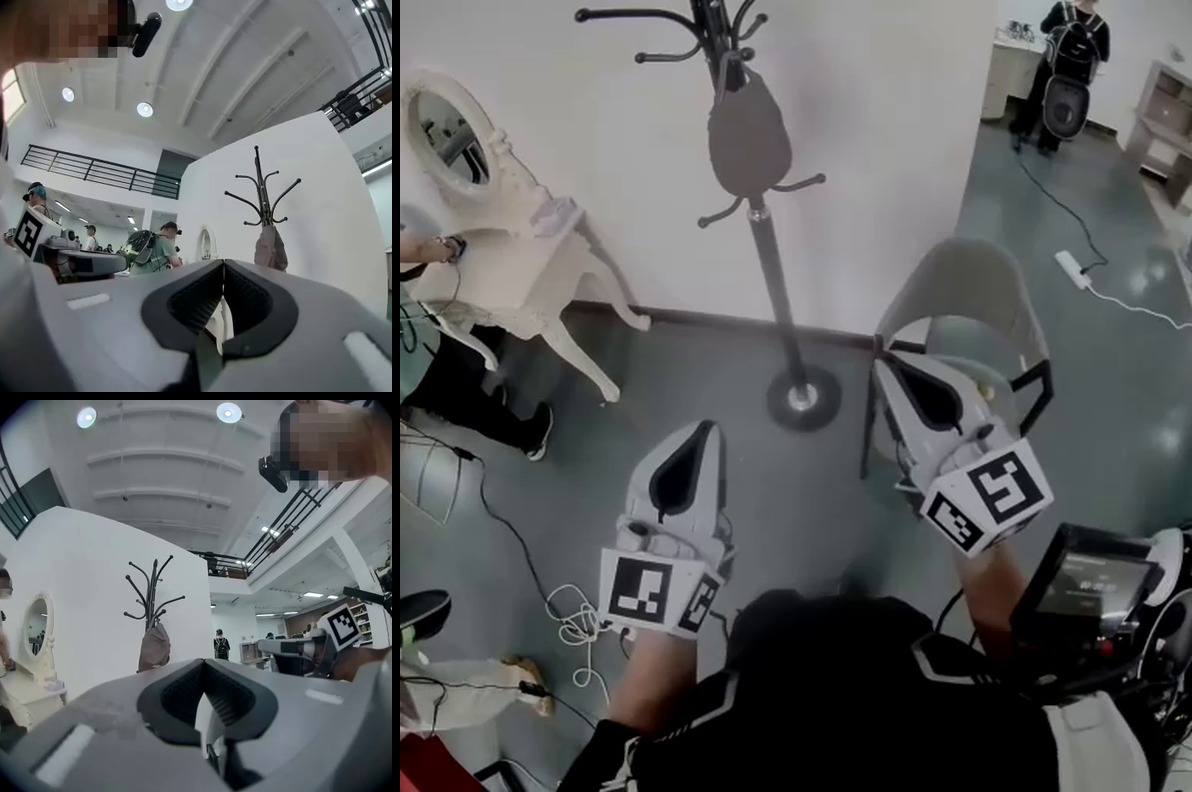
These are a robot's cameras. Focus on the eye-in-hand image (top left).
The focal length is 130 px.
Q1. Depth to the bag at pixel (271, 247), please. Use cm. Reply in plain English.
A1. 36.4 cm or so.

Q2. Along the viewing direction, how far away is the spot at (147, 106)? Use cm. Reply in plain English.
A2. The spot at (147, 106) sits about 363.6 cm away.

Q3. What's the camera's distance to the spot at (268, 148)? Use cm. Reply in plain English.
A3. The spot at (268, 148) sits about 94.5 cm away.

